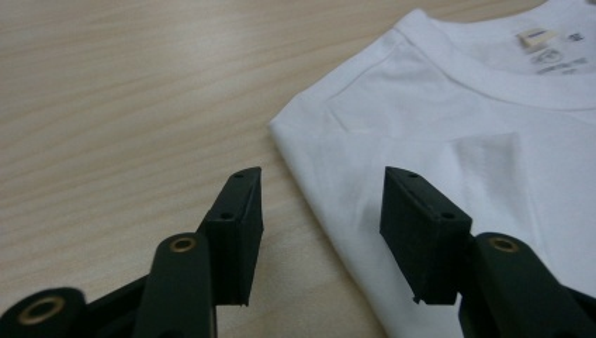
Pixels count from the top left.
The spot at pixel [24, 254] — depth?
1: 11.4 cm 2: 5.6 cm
1: 11.4 cm
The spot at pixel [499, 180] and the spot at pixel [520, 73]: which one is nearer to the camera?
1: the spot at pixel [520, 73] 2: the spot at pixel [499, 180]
2: the spot at pixel [499, 180]
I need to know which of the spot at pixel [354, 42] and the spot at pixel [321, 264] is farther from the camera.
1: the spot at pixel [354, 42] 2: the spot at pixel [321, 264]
1: the spot at pixel [354, 42]
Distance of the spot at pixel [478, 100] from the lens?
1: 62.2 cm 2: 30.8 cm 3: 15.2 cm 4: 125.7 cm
3: 15.2 cm
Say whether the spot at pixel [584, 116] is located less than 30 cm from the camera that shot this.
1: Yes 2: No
1: Yes
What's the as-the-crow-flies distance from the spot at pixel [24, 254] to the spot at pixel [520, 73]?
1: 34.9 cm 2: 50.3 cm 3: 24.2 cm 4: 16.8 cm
3: 24.2 cm
